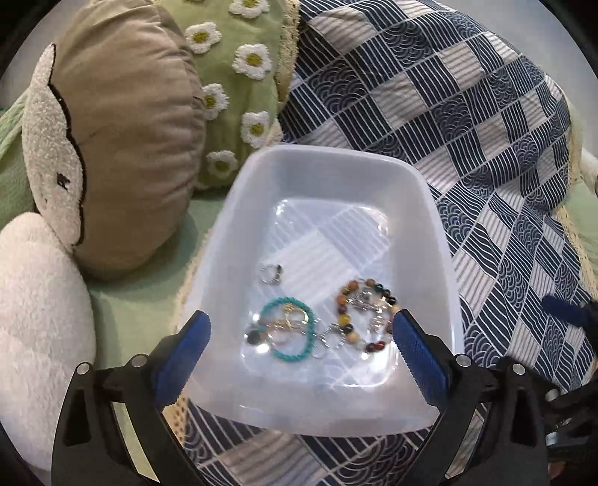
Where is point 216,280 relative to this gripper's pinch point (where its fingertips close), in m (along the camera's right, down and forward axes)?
(-0.064, -0.010, 0.042)

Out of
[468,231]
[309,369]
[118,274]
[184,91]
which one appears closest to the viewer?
[184,91]

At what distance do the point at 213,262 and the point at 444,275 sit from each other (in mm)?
192

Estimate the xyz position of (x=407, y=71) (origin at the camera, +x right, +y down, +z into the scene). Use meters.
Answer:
(0.166, -0.271, 0.244)

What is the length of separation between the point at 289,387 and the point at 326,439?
6.2 cm

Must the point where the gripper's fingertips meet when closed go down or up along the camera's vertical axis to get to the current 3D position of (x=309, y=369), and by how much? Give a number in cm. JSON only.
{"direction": "down", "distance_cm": 7.6}

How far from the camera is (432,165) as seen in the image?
0.337 metres

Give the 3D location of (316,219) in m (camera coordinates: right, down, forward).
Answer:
(0.022, -0.037, 0.288)

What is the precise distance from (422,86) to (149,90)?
0.362 m

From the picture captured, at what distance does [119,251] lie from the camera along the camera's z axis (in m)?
0.179

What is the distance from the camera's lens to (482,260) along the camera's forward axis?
251 mm

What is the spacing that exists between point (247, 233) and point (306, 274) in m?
0.075

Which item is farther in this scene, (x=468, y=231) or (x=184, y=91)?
(x=468, y=231)

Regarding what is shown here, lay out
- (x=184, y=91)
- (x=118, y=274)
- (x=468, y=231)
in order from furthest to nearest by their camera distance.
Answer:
1. (x=468, y=231)
2. (x=118, y=274)
3. (x=184, y=91)

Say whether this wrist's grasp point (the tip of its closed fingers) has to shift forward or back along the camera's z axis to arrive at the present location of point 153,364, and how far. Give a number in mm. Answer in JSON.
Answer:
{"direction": "back", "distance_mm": 69}

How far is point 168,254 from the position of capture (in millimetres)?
259

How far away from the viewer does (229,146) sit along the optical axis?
9.94 inches

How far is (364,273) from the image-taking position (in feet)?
0.806

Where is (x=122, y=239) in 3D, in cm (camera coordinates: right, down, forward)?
(-16.5, -0.9, 16.9)

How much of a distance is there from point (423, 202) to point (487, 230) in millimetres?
183

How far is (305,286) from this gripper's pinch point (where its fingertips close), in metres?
0.106

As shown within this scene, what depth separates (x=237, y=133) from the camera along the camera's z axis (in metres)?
0.241

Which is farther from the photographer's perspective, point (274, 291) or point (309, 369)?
point (274, 291)

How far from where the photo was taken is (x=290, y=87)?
26.8cm

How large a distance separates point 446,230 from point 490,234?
9.8cm

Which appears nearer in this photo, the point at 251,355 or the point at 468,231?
the point at 251,355

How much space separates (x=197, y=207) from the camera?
30.4 centimetres
